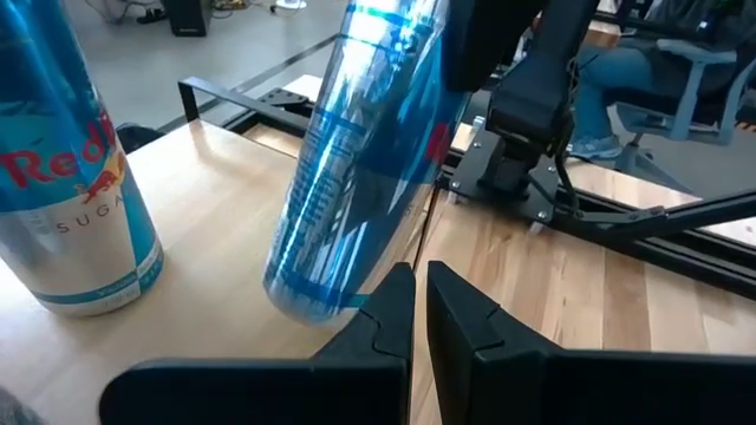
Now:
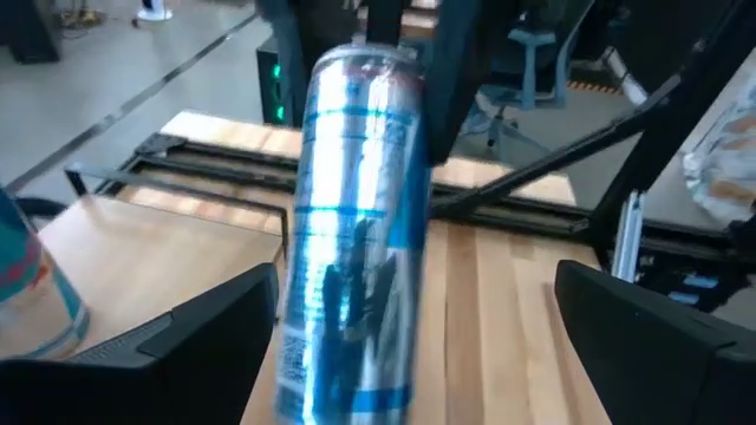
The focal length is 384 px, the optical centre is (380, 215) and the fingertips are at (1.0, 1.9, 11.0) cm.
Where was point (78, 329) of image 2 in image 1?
[143, 279]
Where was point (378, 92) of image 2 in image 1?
out of view
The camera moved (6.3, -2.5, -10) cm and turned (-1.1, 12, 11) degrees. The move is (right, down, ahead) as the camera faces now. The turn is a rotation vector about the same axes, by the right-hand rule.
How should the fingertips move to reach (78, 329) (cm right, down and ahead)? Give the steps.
Same point in image 1: (143, 279)
Lens distortion: small
With the camera's turn undone = (143, 279) rotated by (1.1, -12, -11) degrees = (36, 342)
Disparity in x = 36 - 78 = -42 px
Pixels from centre = 36 - 380 = -344 px
Depth = (focal length * move right - pixels from centre * move ahead) / disparity = (384 * 6.3 - (-344) * (-10)) / (-42) = (2419.2 - 3440) / (-42) = -1020.8 / (-42) = 24.3 cm
Right of the camera: about -19.4 cm
Down from the camera: about 7.3 cm
Offset = (right, down, depth) - fingertips = (-19.4, 7.3, 24.3) - (1.0, 1.9, 11.0) = (-20.4, 5.4, 13.3) cm
Between the fingers? no
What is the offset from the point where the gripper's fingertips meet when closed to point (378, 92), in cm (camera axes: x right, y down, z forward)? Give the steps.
Same point in image 1: out of view, so can't triangulate
Depth by eye: about 13.7 cm
Right of the camera = (x - centre x) * depth / focal length = (378 - 380) * 13.7 / 384 = -0.1 cm
Down from the camera = (y - centre y) * depth / focal length = (92 - 215) * 13.7 / 384 = -4.4 cm
Offset = (right, down, depth) - fingertips = (-0.1, -4.4, 13.7) - (1.0, 1.9, 11.0) = (-1.1, -6.3, 2.7) cm
Between the fingers? no
